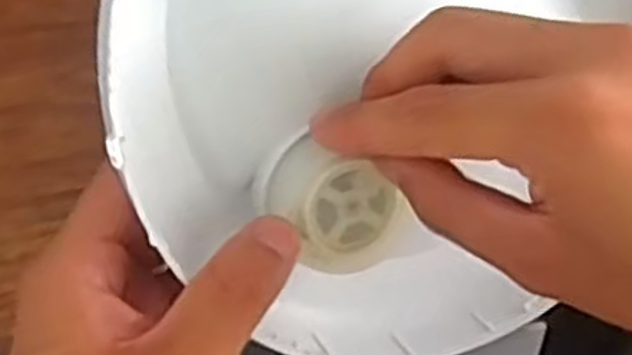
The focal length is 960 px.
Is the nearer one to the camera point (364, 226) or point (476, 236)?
point (476, 236)

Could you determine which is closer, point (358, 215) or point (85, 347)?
point (85, 347)

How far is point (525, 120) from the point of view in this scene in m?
0.228

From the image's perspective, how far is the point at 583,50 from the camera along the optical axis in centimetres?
23.6

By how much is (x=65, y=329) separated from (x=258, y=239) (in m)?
0.058

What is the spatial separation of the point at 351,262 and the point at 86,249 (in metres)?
0.079

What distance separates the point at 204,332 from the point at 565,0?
177mm

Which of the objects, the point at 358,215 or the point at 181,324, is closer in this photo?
the point at 181,324

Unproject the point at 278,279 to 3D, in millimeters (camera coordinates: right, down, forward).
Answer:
(-11, 29, 273)

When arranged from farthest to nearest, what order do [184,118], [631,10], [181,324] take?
[631,10]
[184,118]
[181,324]

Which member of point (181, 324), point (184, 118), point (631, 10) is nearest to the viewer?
point (181, 324)

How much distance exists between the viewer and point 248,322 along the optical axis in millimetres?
268

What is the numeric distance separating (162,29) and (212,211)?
0.059 m

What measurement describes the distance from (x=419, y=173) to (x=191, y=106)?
0.231 ft

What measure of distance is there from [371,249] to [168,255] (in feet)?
0.215

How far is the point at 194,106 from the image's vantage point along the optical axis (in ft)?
0.936

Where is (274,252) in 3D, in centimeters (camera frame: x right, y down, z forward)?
(-1.2, 2.1, 27.4)

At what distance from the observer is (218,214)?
29.9 cm

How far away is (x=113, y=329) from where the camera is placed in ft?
0.875

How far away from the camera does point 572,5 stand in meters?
0.339

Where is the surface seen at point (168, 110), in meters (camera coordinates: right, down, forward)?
(-0.043, -0.019, 0.278)

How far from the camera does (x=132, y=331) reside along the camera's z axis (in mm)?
269

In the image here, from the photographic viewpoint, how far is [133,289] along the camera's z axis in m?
0.278
